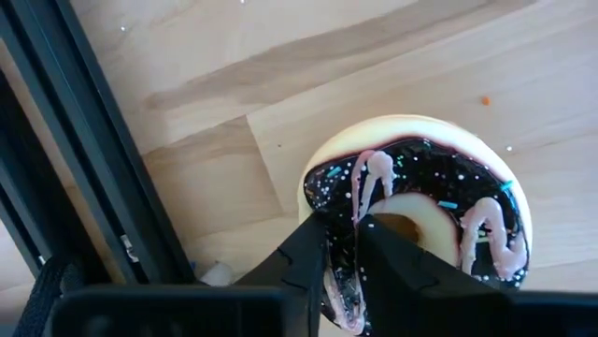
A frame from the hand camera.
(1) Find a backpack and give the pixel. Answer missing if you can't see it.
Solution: missing
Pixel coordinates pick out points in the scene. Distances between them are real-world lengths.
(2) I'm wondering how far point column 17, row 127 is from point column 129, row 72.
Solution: Approximately 3 in.
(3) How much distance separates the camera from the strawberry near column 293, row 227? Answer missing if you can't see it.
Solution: missing
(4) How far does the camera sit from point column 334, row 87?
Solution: Approximately 4 in.
